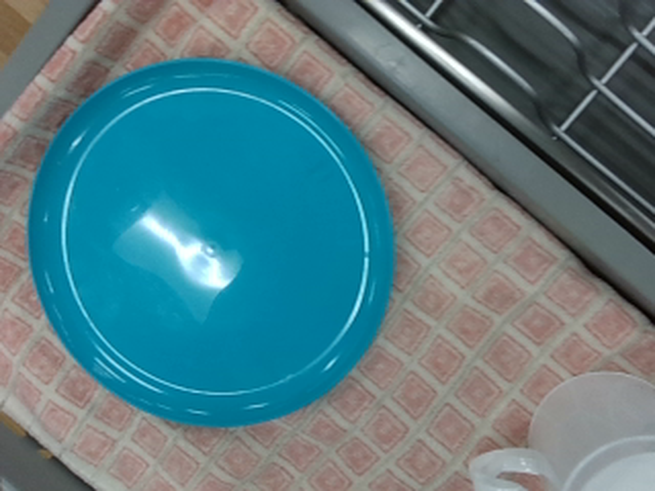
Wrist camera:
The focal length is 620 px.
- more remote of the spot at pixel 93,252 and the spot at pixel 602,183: the spot at pixel 93,252
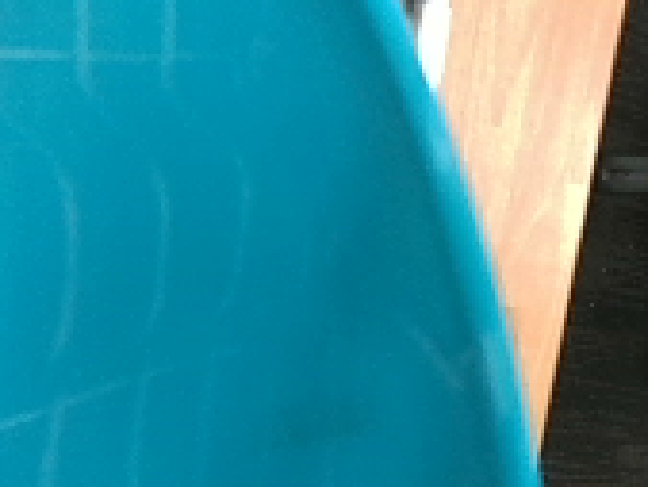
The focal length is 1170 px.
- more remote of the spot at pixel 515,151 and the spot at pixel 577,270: the spot at pixel 577,270
